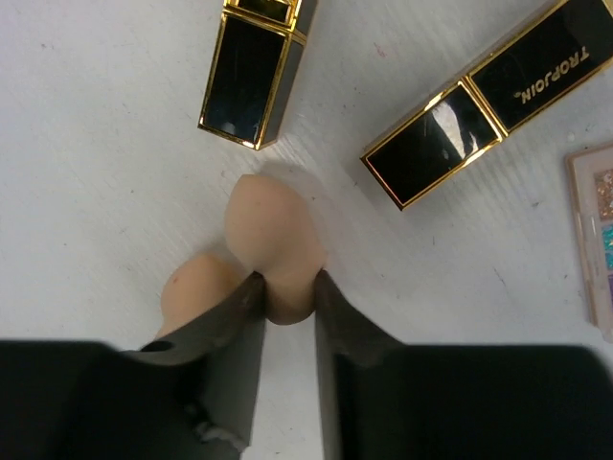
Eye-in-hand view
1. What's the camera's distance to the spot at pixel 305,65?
13.2 centimeters.
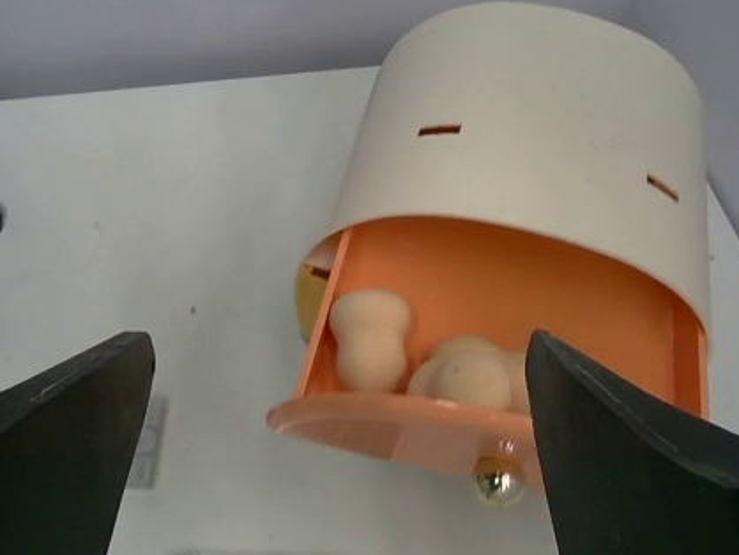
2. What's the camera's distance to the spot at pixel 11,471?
9.1 centimeters.
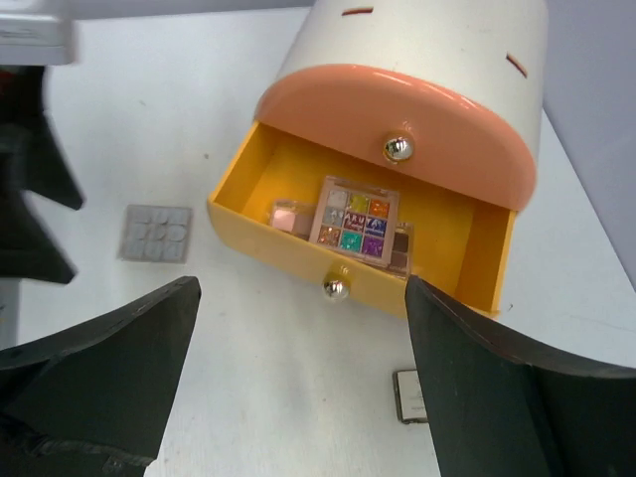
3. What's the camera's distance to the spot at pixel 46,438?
6.7 centimeters.
